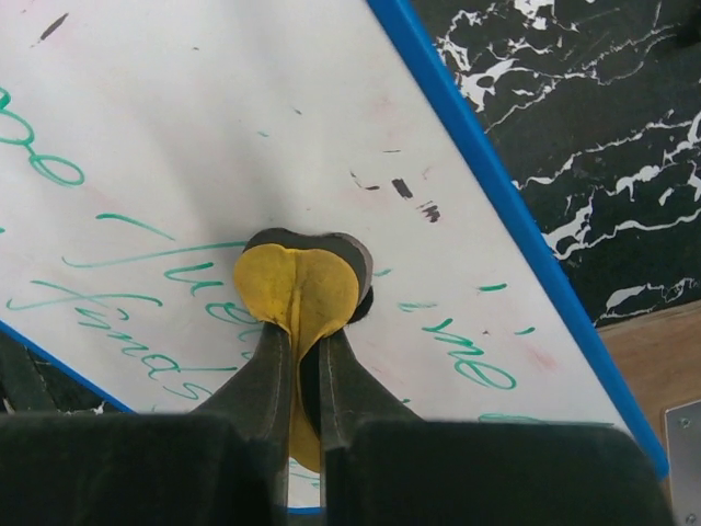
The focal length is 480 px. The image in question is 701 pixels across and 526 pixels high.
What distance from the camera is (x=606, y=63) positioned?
27.4cm

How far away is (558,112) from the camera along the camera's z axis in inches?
10.81

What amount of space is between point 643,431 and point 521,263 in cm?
9.2

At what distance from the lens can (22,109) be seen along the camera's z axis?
11.9 cm

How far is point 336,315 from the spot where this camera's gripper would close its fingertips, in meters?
0.033

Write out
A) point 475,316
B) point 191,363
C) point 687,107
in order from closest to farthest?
point 475,316 → point 191,363 → point 687,107

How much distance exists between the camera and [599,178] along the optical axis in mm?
288

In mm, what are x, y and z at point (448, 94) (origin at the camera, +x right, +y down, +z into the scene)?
(20, -36, 102)

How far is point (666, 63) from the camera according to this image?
0.281m

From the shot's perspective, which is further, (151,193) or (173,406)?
(173,406)

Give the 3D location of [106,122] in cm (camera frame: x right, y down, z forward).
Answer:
(-6.3, -3.7, 11.8)

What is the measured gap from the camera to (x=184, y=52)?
4.09 inches

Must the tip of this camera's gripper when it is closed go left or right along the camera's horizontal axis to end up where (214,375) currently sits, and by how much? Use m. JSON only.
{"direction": "left", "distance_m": 0.037}

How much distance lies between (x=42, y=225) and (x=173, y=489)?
0.150m

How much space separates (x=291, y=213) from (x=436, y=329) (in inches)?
2.34

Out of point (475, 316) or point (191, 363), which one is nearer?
point (475, 316)

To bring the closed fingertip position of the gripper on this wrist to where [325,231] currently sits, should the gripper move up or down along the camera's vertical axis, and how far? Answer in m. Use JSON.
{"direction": "up", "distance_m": 0.028}

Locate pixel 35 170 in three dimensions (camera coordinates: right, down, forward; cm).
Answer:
(-9.3, -2.7, 13.3)

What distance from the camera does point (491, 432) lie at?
1.37 inches

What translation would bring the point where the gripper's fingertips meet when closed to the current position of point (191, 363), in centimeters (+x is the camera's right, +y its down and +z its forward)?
(-4.6, 2.2, 4.0)

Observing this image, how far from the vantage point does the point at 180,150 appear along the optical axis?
122 millimetres

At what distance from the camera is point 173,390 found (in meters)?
0.205

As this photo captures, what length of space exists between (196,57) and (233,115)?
0.015 metres

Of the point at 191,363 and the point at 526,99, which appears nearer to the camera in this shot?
the point at 191,363

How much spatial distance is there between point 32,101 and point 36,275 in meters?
0.075

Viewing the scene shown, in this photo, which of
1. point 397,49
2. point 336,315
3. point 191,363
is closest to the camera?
point 397,49

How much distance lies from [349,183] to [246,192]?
0.029m
